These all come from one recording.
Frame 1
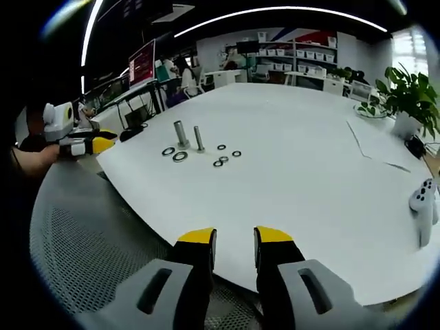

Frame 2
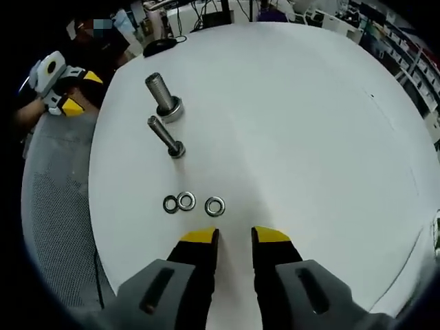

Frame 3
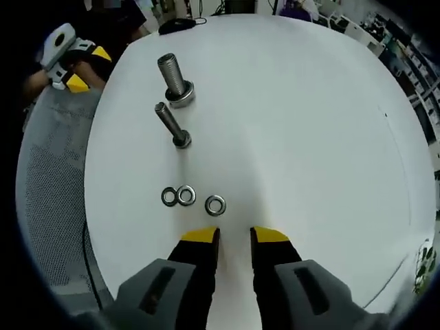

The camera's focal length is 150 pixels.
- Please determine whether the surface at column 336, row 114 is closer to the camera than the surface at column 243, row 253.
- no
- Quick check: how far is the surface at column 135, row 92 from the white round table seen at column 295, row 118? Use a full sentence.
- In the real scene, the surface at column 135, row 92 and the white round table seen at column 295, row 118 are separated by 9.7 inches, point to point.
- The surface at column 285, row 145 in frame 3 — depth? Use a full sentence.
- The depth of the surface at column 285, row 145 in frame 3 is 5.7 inches.
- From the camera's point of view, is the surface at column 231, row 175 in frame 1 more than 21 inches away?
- no
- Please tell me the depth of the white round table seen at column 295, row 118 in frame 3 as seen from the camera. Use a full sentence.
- The white round table seen at column 295, row 118 in frame 3 sits 6.1 inches from the camera.
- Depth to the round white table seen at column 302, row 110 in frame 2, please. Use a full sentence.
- The round white table seen at column 302, row 110 in frame 2 is at a depth of 6.6 inches.
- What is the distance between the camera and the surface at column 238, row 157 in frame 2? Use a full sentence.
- The depth of the surface at column 238, row 157 in frame 2 is 5.9 inches.
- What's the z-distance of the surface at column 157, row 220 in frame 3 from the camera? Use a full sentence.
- The distance between the lens and the surface at column 157, row 220 in frame 3 is 5.0 inches.
